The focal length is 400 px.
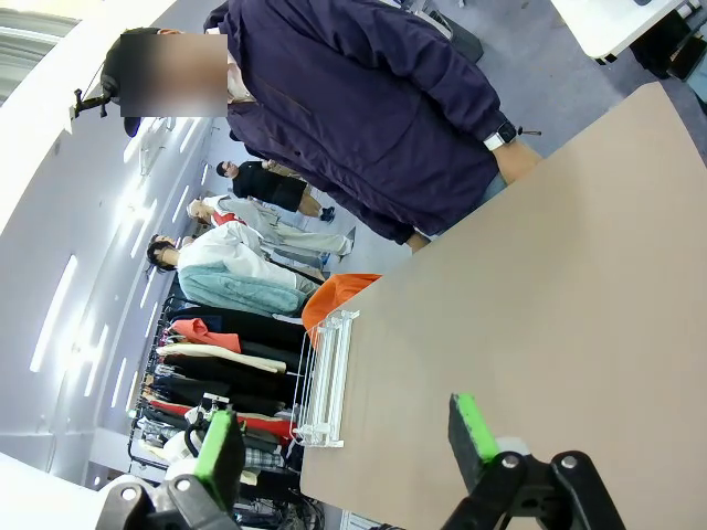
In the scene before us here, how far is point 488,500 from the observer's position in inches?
3.14

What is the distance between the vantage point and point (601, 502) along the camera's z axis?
2.78 inches

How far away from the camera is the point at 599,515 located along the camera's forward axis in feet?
0.232

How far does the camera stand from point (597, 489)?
0.242 feet
